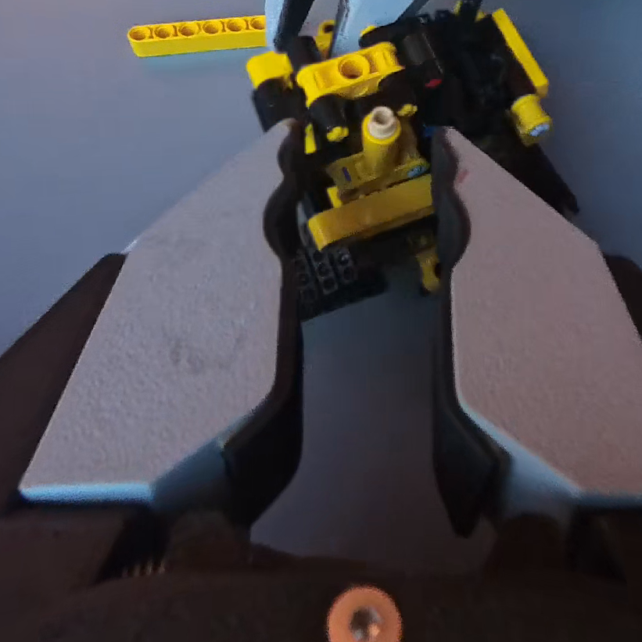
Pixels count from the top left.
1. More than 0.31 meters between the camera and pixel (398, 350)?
no
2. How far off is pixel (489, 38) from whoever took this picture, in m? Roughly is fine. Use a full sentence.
From the viewpoint of this photo, pixel (489, 38) is 0.15 meters away.
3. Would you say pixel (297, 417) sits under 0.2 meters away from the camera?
yes
